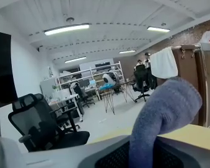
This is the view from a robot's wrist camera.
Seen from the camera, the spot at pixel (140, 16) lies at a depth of 275.0 cm.
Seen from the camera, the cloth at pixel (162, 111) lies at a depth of 6.8 cm.
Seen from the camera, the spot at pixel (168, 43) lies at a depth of 389.3 cm.
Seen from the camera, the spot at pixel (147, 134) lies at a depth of 6.7 cm.
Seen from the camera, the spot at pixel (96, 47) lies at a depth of 523.0 cm.
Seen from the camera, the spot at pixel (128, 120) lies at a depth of 190.7 cm.
